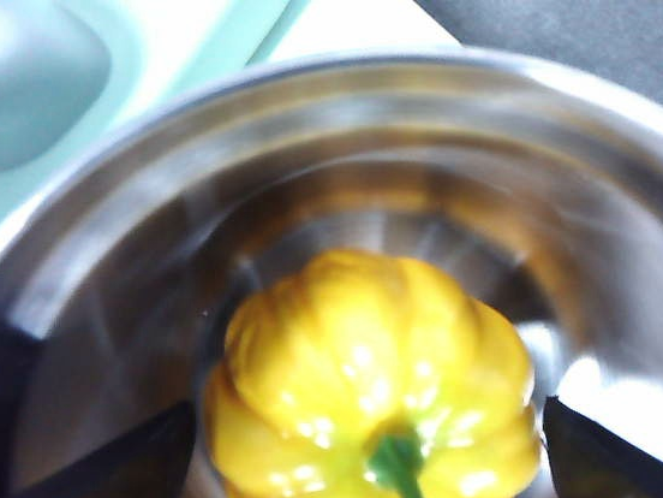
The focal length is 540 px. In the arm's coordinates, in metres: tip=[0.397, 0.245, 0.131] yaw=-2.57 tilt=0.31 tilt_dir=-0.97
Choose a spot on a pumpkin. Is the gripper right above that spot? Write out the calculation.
Pumpkin: at (374, 467)
Going straight down, the gripper lands at: (373, 417)
Offset right in the picture: about 0.000 m
Offset up in the picture: about -0.005 m
Picture right, in the arm's axes = (cos(yaw), sin(yaw)) = (cos(-2.57), sin(-2.57)) = (-0.841, -0.541)
Picture up, in the arm's axes = (-sin(yaw), cos(yaw)) = (0.541, -0.841)
Move = offset right * picture right + offset up * picture up = 0.000 * (-0.841, -0.541) + (-0.005) * (0.541, -0.841) = (-0.003, 0.004) m
Target = tip + move = (0.397, 0.245) + (-0.003, 0.004) = (0.394, 0.249) m
Distance to move = sqrt((-0.003)^2 + 0.004^2) = 0.005 m
Lined up (within 0.02 m)? 0.005 < 0.02, so yes
